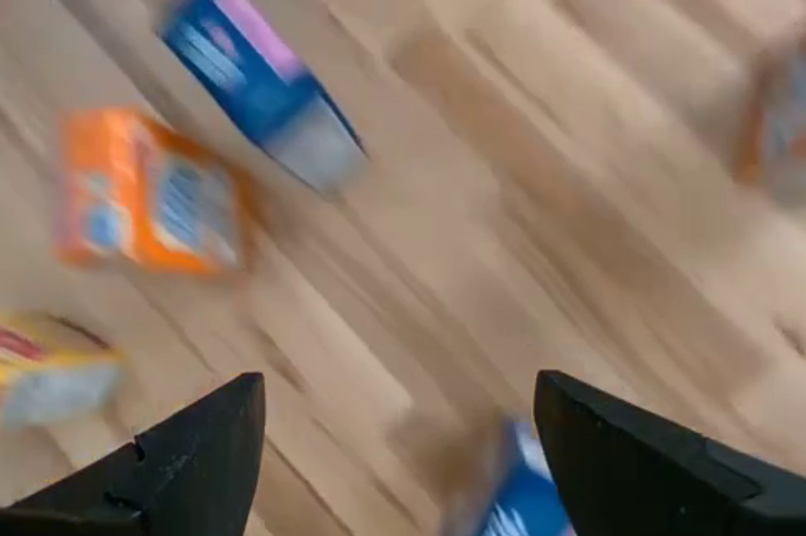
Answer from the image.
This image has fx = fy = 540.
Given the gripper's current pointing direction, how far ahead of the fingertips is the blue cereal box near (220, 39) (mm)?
approximately 164 millimeters
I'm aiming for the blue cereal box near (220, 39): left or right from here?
left
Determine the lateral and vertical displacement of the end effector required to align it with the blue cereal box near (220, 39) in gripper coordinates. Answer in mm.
left 71 millimeters, then up 80 millimeters
